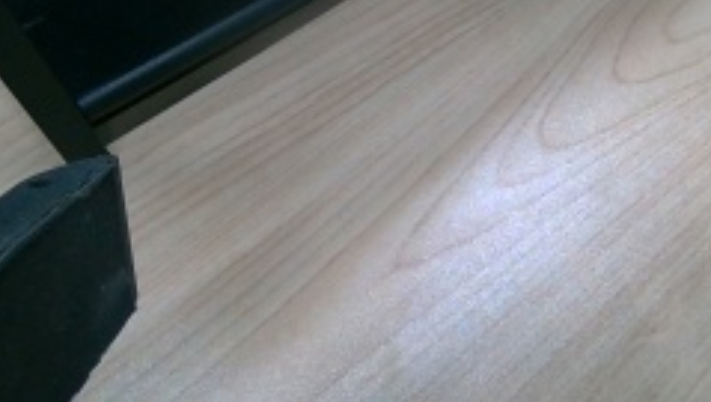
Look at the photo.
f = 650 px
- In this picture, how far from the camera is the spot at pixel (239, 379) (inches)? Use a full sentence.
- From where the picture was taken, the spot at pixel (239, 379) is about 6.8 in away.
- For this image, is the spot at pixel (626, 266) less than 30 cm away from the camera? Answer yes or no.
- yes
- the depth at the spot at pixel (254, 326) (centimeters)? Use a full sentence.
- The z-distance from the camera to the spot at pixel (254, 326) is 18.2 cm.
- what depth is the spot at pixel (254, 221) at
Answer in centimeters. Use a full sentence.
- Seen from the camera, the spot at pixel (254, 221) lies at a depth of 20.5 cm.
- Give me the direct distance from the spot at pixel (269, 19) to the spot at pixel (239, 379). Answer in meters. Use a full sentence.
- The spot at pixel (269, 19) and the spot at pixel (239, 379) are 0.148 m apart.
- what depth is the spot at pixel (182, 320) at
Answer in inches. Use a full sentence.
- From where the picture was taken, the spot at pixel (182, 320) is about 7.4 in away.
